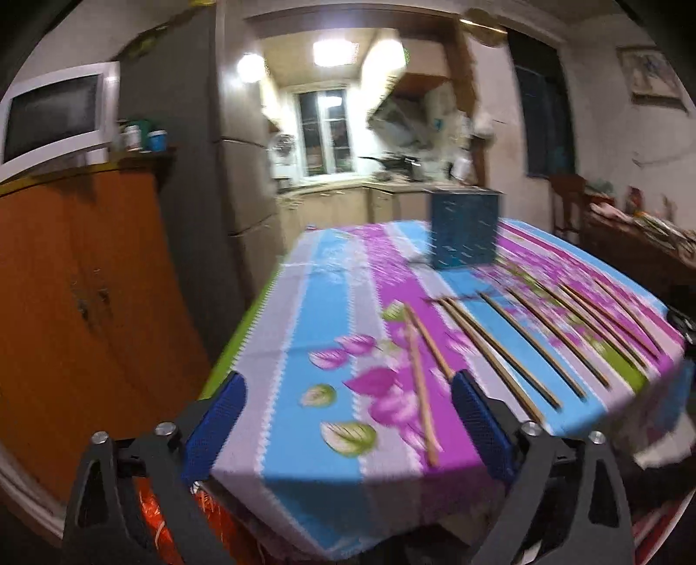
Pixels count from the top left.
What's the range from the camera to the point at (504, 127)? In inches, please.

51.6 in

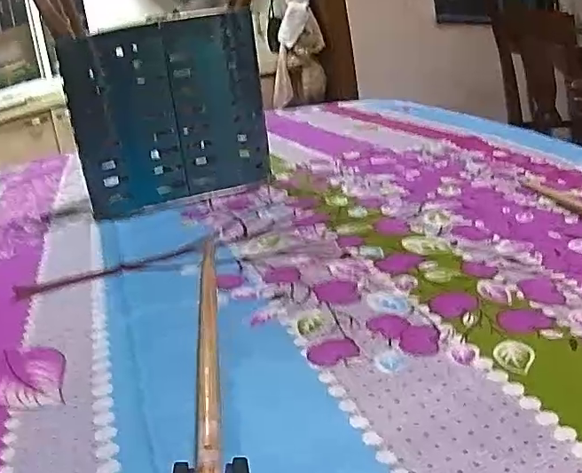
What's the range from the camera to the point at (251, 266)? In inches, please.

11.2 in

